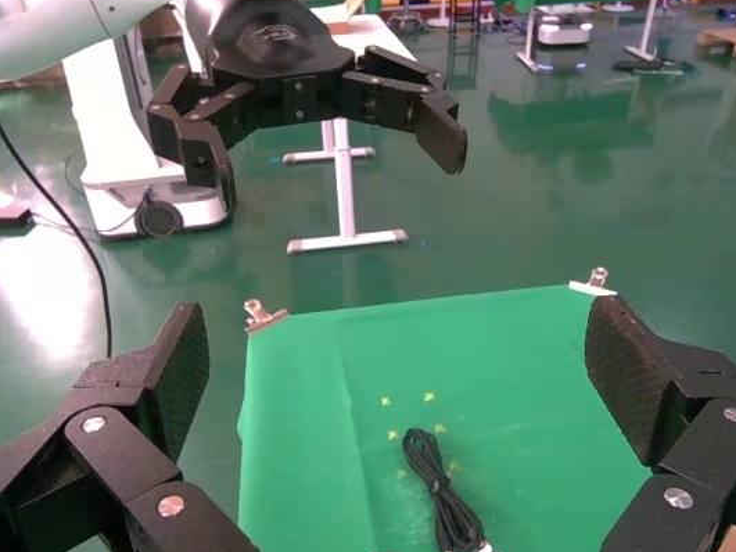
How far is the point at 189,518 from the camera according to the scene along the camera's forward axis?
0.259ft

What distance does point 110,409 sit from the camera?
102mm

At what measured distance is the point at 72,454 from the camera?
98 millimetres

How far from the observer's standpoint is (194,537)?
76mm

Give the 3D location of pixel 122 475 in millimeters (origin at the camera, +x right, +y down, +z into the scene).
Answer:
(-36, 29, 87)

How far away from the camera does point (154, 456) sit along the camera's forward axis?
0.091 m

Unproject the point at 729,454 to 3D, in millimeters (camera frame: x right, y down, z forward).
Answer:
(54, 27, 90)

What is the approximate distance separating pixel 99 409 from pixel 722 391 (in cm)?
11.0

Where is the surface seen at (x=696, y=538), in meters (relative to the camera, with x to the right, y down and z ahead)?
(0.040, 0.032, 0.074)

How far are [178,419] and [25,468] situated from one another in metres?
0.035

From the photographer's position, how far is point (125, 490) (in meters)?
0.085

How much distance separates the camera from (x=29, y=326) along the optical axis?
119.9 centimetres

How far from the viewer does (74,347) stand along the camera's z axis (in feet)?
3.734

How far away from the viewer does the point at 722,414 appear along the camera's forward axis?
10.0 centimetres

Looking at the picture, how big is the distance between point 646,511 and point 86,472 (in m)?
0.083

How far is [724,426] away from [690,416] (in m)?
0.012
